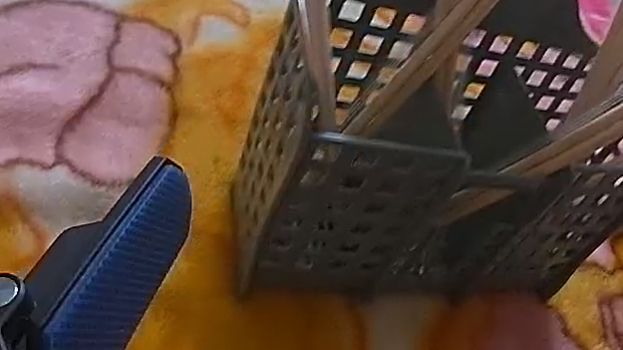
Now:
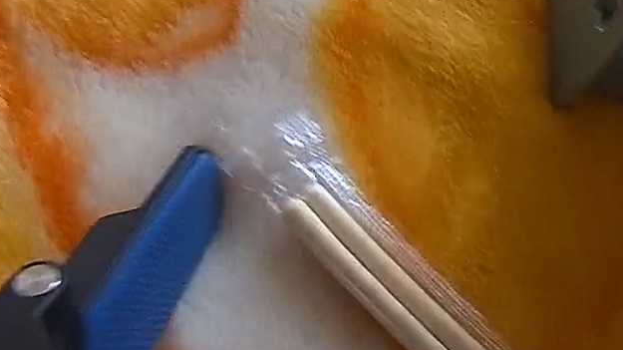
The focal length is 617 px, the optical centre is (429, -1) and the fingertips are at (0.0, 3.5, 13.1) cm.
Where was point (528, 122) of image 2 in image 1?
[217, 312]
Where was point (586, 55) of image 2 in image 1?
[244, 268]
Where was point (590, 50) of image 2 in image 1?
[245, 265]
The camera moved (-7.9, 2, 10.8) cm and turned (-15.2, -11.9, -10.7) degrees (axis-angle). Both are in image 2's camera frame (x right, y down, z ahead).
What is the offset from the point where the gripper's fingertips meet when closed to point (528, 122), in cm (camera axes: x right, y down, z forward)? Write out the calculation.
Match in image 1: (217, 312)
Lens distortion: too large to triangulate
Estimated depth ≈ 15.1 cm
Right of the camera = (x − centre x) × depth ÷ focal length = (528 − 429) × 15.1 ÷ 617 = 2.4 cm
Down from the camera = (y − centre y) × depth ÷ focal length = (122 − (-1)) × 15.1 ÷ 617 = 3.0 cm
From the fingertips = (right, down, depth) − fingertips = (2.4, 3.0, 15.1) − (0.0, 3.5, 13.1) = (2.4, -0.5, 2.0) cm
Between the fingers? no
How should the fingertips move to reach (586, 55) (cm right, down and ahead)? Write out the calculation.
Match in image 1: (244, 268)
Lens distortion: too large to triangulate
Estimated depth ≈ 15.3 cm
Right of the camera = (x − centre x) × depth ÷ focal length = (586 − 429) × 15.3 ÷ 617 = 3.9 cm
Down from the camera = (y − centre y) × depth ÷ focal length = (55 − (-1)) × 15.3 ÷ 617 = 1.4 cm
From the fingertips = (right, down, depth) − fingertips = (3.9, 1.4, 15.3) − (0.0, 3.5, 13.1) = (3.9, -2.1, 2.2) cm
Between the fingers? no
